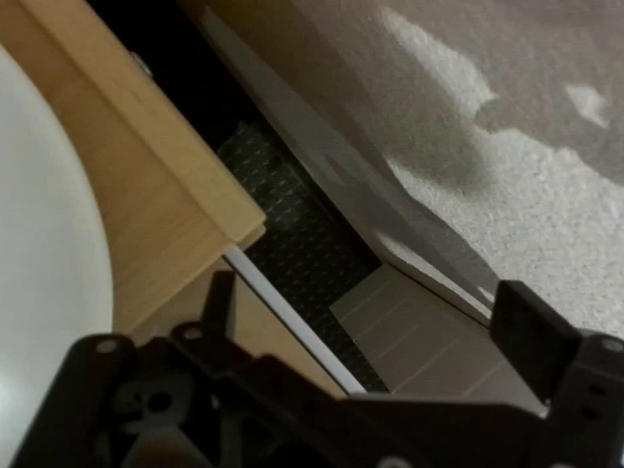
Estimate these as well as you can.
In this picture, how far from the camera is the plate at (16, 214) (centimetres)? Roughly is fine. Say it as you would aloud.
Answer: Eighteen centimetres
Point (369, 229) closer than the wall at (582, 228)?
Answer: No
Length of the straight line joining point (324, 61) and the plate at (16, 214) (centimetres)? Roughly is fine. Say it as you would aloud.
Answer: Twenty-four centimetres
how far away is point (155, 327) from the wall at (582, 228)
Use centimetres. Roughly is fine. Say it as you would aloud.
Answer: Twenty centimetres
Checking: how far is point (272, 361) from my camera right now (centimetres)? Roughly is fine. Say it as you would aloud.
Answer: Ten centimetres
